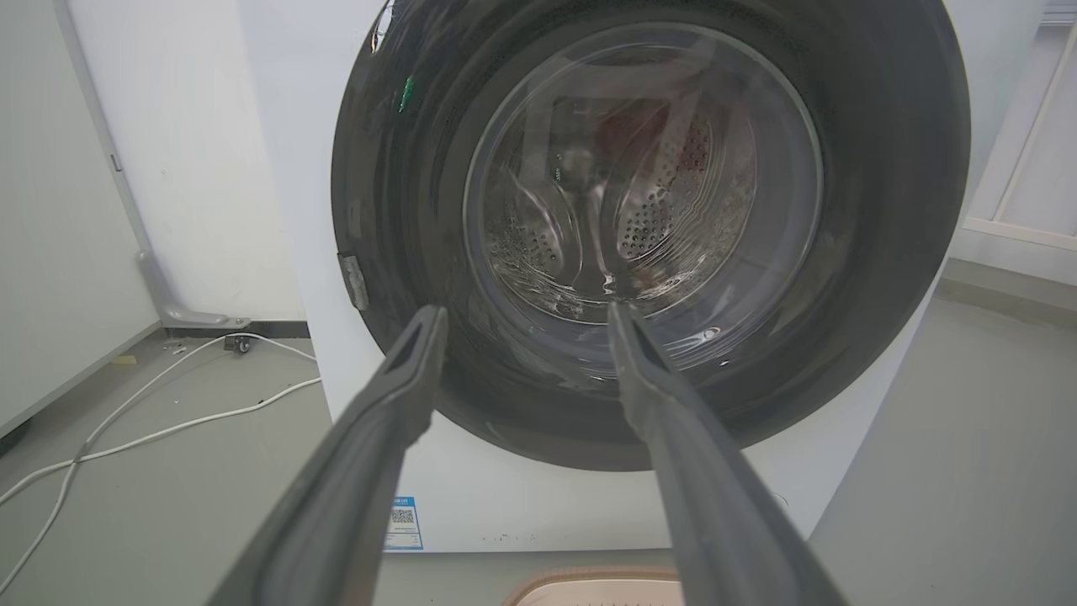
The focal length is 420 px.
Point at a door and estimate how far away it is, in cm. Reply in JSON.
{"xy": [883, 211], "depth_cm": 31.8}
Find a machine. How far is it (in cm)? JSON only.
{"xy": [526, 316], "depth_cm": 41.5}
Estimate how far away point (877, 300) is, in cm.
34.7
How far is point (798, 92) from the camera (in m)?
0.30
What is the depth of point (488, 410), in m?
0.39
